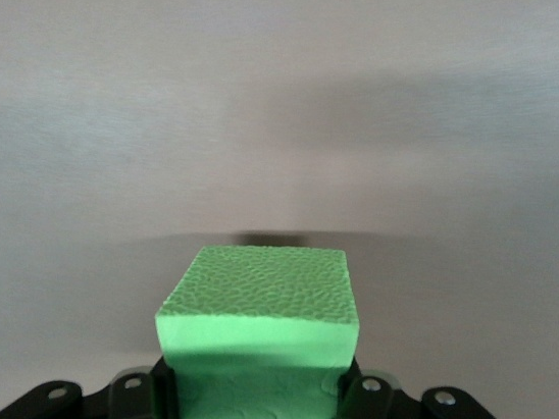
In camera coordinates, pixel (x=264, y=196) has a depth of 19.9 cm.
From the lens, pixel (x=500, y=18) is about 17.7 cm away.
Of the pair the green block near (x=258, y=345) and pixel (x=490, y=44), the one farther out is pixel (x=490, y=44).
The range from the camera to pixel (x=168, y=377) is 12.5 cm.
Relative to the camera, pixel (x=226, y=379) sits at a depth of 12.6 cm.
